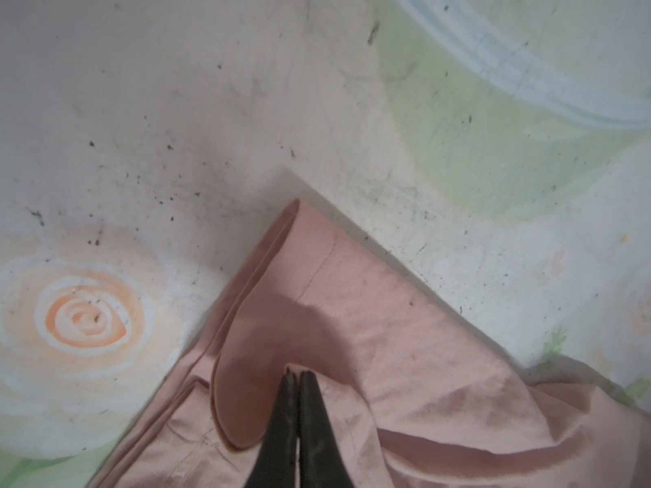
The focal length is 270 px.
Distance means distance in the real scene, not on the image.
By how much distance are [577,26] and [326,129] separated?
135 millimetres

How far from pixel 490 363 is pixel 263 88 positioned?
178 mm

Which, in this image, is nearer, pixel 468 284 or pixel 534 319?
pixel 468 284

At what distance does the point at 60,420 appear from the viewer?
4.12 inches

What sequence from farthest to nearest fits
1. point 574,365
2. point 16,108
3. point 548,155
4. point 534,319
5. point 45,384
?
point 574,365 → point 534,319 → point 548,155 → point 45,384 → point 16,108

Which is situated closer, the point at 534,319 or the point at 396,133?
the point at 396,133

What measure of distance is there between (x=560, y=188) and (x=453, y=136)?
8.4cm

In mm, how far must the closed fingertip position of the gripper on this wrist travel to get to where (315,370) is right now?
36

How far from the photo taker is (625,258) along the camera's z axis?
21.1cm

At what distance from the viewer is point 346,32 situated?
102mm

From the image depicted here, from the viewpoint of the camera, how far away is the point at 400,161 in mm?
126

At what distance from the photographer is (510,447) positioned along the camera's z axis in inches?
6.87

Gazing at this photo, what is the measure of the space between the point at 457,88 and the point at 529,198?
0.249 feet

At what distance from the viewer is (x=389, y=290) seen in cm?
13.1

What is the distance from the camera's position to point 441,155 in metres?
0.133

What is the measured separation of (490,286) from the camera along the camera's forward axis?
17.1 centimetres

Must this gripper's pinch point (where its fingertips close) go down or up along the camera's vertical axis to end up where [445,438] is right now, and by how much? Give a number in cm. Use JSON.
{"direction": "down", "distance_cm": 5.3}

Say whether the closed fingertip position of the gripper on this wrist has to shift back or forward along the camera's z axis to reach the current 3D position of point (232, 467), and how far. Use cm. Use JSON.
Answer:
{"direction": "forward", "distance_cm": 3.9}

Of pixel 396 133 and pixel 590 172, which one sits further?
pixel 590 172

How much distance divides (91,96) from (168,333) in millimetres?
86

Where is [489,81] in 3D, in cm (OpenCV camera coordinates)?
(7.4, -7.0, 13.1)

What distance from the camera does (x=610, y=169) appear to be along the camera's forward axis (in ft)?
0.587

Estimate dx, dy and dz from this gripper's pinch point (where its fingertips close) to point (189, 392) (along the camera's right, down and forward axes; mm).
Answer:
(-50, 13, 22)

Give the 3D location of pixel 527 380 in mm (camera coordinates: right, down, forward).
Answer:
(142, 90, 213)

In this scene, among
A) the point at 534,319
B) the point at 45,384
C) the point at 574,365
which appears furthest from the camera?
the point at 574,365

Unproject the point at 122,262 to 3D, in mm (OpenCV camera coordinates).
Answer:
(-77, 6, 96)

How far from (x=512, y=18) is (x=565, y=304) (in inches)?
6.73
